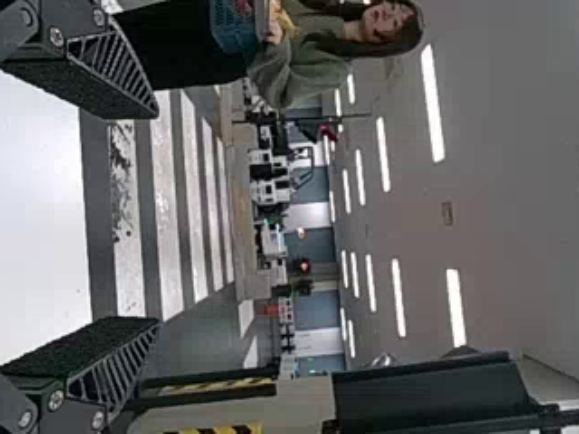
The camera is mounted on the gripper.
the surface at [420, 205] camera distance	501.7cm
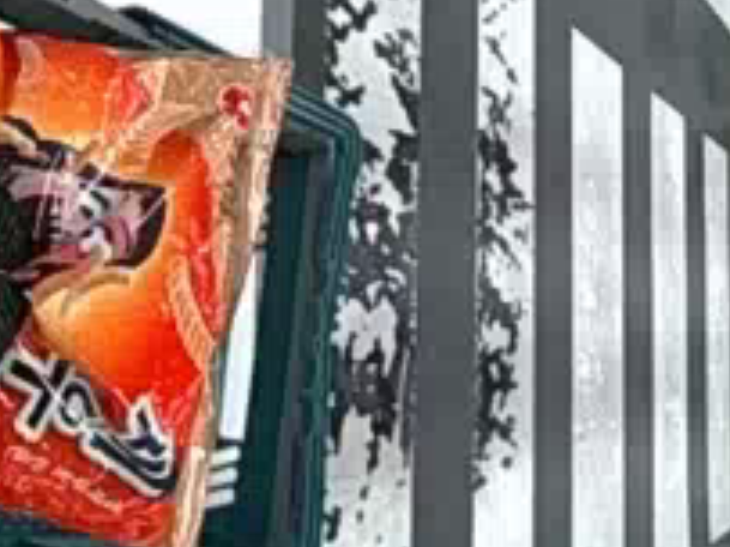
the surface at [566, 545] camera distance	282.9cm
